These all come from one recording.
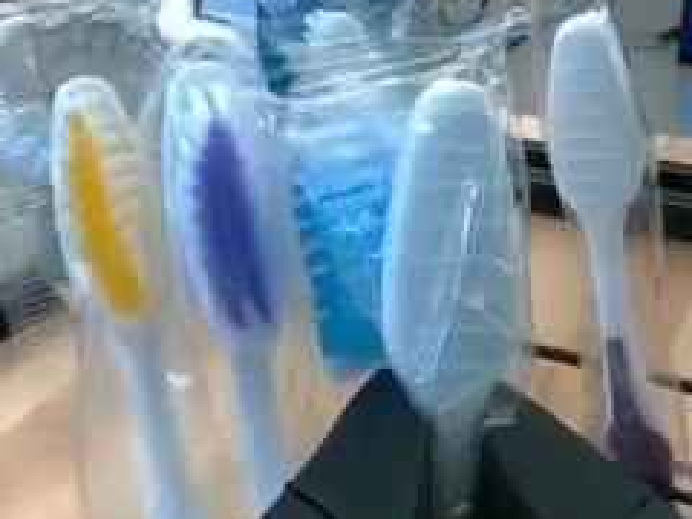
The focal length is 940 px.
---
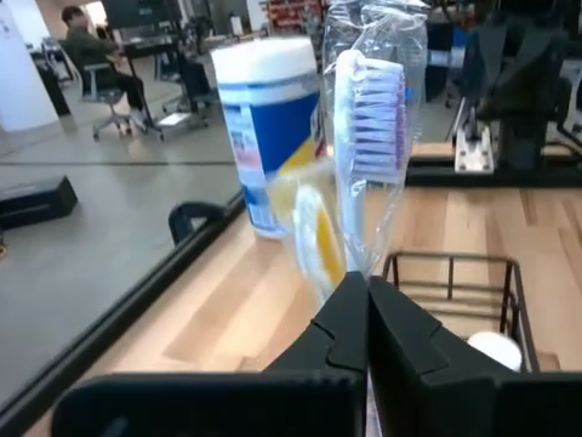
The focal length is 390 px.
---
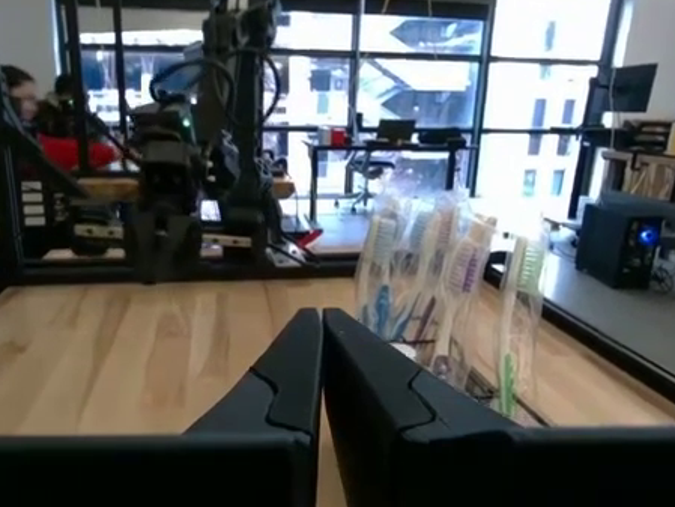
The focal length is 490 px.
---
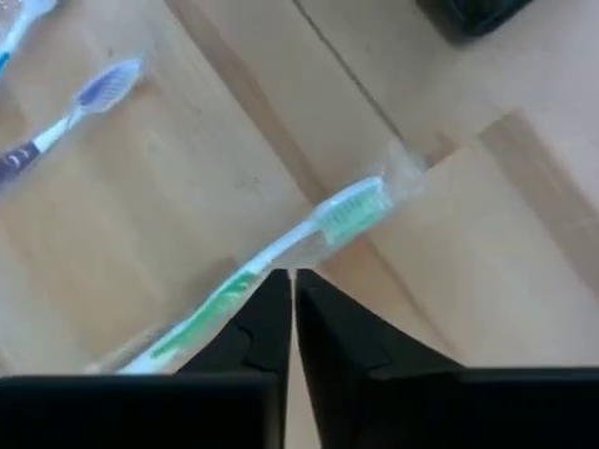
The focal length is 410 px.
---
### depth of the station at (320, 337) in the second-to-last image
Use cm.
9 cm.

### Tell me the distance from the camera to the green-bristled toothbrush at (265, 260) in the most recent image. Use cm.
18 cm.

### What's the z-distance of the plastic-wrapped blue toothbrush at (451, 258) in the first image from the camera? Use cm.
9 cm.

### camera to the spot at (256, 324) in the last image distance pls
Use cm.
7 cm.

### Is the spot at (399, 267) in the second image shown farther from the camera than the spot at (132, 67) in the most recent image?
Yes.

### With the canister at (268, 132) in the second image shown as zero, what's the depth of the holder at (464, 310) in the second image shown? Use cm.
-9 cm.

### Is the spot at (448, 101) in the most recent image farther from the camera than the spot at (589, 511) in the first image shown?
Yes.

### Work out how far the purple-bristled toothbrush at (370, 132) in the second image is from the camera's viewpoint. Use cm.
12 cm.

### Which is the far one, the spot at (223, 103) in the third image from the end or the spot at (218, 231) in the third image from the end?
The spot at (218, 231) in the third image from the end.

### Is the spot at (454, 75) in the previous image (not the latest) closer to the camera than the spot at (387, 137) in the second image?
No.

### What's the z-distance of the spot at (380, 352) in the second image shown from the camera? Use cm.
8 cm.

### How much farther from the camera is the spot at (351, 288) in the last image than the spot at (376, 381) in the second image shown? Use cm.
10 cm.

